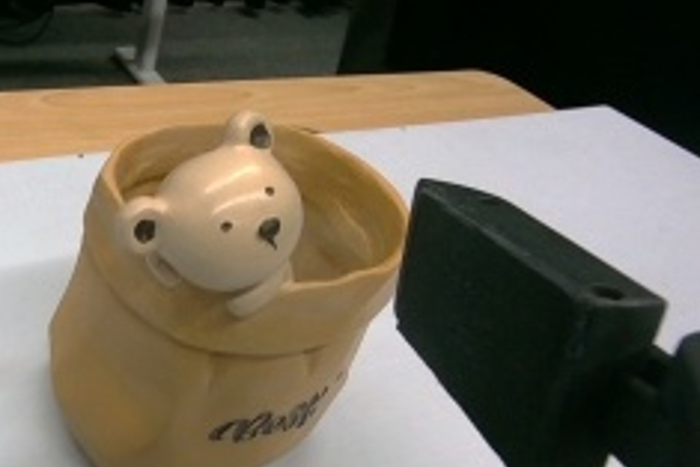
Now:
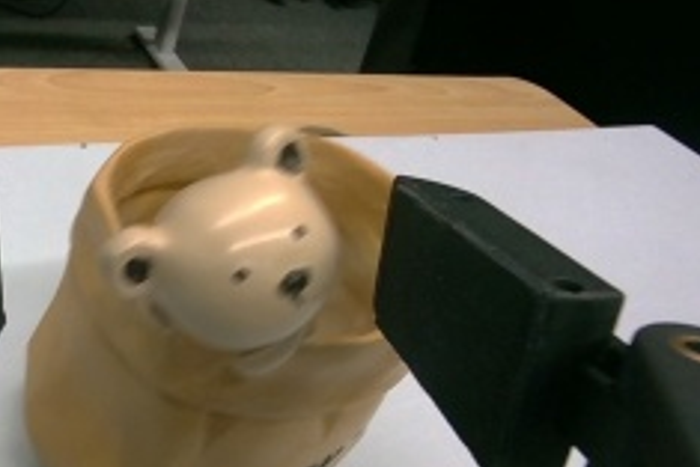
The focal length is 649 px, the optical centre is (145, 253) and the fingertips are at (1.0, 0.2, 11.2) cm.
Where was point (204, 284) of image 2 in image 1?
[198, 236]
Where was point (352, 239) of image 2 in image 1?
[321, 210]
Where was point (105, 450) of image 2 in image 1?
[126, 400]
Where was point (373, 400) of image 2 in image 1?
[351, 339]
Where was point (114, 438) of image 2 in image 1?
[133, 387]
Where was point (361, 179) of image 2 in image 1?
[326, 160]
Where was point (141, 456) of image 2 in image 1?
[157, 400]
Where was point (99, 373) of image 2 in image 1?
[117, 331]
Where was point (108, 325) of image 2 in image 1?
[121, 287]
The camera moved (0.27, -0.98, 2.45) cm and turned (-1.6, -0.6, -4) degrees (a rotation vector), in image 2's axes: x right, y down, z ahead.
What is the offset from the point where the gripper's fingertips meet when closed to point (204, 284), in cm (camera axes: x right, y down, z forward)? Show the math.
Same point in image 1: (198, 236)
Lens distortion: small
With the camera's turn undone = (198, 236) rotated by (1.6, 0.6, 4) degrees = (207, 222)
Parallax in y = 222 - 284 = -62 px
Pixels from centre = 222 - 253 = -31 px
Depth = (focal length · move down - pixels from centre · move ahead) / parallax = (649 · (-0.98) - (-31) · 2.45) / (-62) = (-636.02 - (-75.95)) / (-62) = -560.07 / (-62) = 9.0 cm
Right of the camera = (x - centre x) · depth / focal length = (204 - 145) · 9.0 / 649 = 0.8 cm
Down from the camera = (y - centre y) · depth / focal length = (284 - 253) · 9.0 / 649 = 0.4 cm
Offset = (right, down, depth) - fingertips = (0.8, 0.4, 9.0) - (1.0, 0.2, 11.2) = (-0.2, 0.2, -2.2) cm
Would closing now pinch that exact spot? yes
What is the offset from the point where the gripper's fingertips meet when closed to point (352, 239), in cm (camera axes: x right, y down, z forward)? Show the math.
Same point in image 1: (321, 210)
Lens distortion: small
With the camera's turn undone = (321, 210) rotated by (1.6, 0.6, 4) degrees = (332, 204)
Parallax in y = 204 - 239 = -35 px
Pixels from centre = 204 - 253 = -49 px
Depth = (focal length · move down - pixels from centre · move ahead) / parallax = (649 · (-0.98) - (-49) · 2.45) / (-35) = (-636.02 - (-120.05)) / (-35) = -515.97 / (-35) = 14.7 cm
Right of the camera = (x - centre x) · depth / focal length = (352 - 145) · 14.7 / 649 = 4.7 cm
Down from the camera = (y - centre y) · depth / focal length = (239 - 253) · 14.7 / 649 = -0.3 cm
Offset = (right, down, depth) - fingertips = (4.7, -0.3, 14.7) - (1.0, 0.2, 11.2) = (3.7, -0.5, 3.5) cm
Would closing now pinch that exact spot? no
